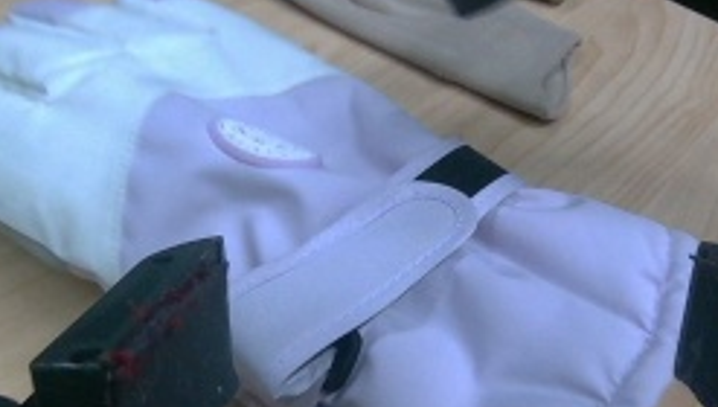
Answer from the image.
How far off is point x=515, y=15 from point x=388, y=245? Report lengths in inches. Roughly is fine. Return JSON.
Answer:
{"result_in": 10}
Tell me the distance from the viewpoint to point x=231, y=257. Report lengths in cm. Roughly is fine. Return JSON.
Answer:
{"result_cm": 16}
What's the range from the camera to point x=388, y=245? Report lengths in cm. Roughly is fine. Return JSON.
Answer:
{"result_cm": 15}
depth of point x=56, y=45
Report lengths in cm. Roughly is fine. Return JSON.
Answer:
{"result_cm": 20}
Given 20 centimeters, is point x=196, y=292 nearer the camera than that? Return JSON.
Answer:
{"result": true}
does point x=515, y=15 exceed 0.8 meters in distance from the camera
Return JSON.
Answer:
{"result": false}
